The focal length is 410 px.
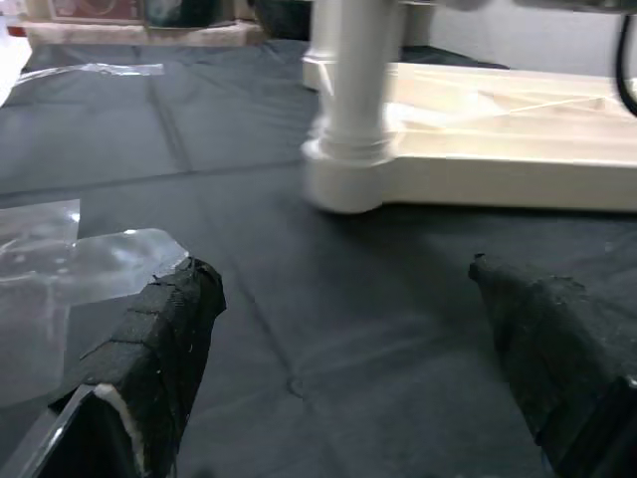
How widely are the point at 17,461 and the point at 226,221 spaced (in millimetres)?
186

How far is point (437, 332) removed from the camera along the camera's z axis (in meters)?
0.167

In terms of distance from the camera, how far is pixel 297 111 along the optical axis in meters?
0.433

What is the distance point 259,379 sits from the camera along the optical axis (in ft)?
0.461

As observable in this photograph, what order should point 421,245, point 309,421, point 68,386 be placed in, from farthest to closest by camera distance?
1. point 421,245
2. point 309,421
3. point 68,386

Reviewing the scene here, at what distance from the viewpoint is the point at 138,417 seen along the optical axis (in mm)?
63

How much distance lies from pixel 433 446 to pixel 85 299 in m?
0.146

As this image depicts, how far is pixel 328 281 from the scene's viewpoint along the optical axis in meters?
0.191

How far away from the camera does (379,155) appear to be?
8.87 inches

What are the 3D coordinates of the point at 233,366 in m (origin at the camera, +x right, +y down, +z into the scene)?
(-0.031, 0.046, 0.144)

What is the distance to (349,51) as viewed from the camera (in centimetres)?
19.4

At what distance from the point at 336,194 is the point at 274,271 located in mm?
64

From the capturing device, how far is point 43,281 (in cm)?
17.5

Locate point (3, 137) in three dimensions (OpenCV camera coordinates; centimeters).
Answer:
(-25.2, -7.9, 31.8)

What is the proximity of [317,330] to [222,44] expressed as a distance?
43.70 inches

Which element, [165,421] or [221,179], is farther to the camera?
[221,179]

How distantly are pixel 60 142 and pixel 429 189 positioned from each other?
11.21 inches

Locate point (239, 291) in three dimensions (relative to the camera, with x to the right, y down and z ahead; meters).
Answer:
(-0.036, 0.024, 0.180)

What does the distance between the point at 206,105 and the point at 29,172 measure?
0.206m

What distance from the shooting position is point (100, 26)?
94.8cm

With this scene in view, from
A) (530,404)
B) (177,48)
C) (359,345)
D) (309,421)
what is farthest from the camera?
(177,48)

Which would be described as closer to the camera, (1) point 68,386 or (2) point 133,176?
(1) point 68,386

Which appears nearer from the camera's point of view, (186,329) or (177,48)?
(186,329)
